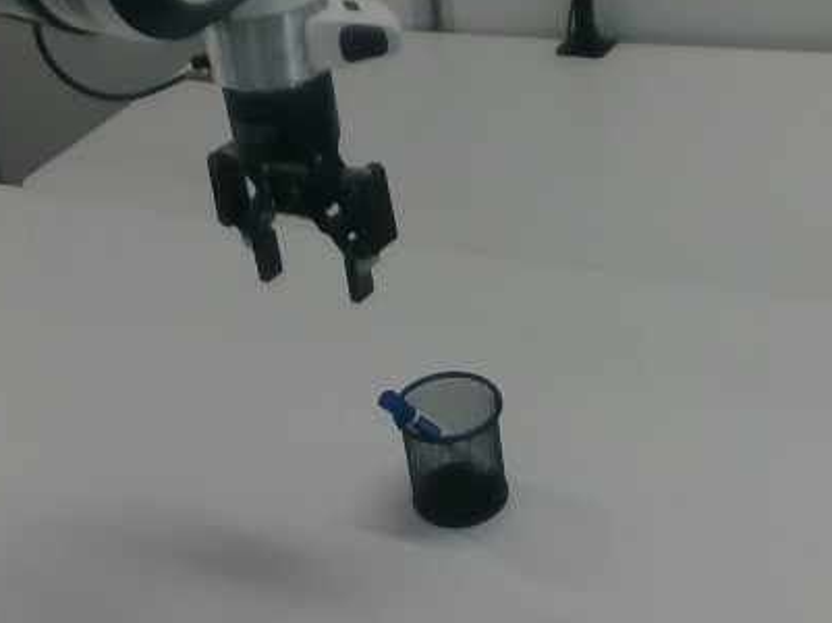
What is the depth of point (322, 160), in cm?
85.6
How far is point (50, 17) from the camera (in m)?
0.769
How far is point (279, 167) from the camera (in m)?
0.879
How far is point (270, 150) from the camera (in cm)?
84.1
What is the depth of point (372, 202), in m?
0.855
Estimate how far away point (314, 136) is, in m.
0.843
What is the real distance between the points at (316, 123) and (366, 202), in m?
0.062
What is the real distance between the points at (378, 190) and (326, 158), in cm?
4.1
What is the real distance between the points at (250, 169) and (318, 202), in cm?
6.2
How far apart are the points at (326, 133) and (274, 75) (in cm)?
6.1
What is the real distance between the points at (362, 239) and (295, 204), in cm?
5.8
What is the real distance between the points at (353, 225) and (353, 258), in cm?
2.4
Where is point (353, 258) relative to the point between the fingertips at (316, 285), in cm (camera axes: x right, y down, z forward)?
3.0, -1.8, -4.7
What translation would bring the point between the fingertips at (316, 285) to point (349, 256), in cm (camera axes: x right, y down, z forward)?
2.7, -1.9, -5.3
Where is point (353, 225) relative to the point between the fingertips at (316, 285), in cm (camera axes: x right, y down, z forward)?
2.9, -4.2, -4.2
